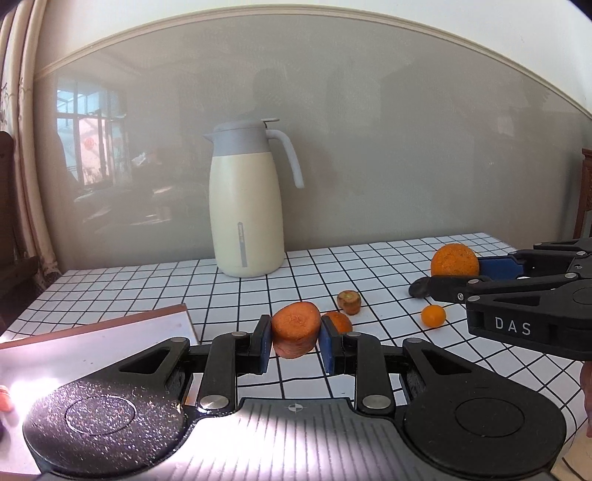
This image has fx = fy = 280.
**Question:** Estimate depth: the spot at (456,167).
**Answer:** From the look of it, the spot at (456,167) is 60.7 centimeters from the camera.

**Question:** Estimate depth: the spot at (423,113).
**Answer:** From the look of it, the spot at (423,113) is 54.9 centimeters from the camera.

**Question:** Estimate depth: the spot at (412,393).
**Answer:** From the look of it, the spot at (412,393) is 7.5 centimeters from the camera.

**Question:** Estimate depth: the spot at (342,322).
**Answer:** From the look of it, the spot at (342,322) is 30.4 centimeters from the camera.

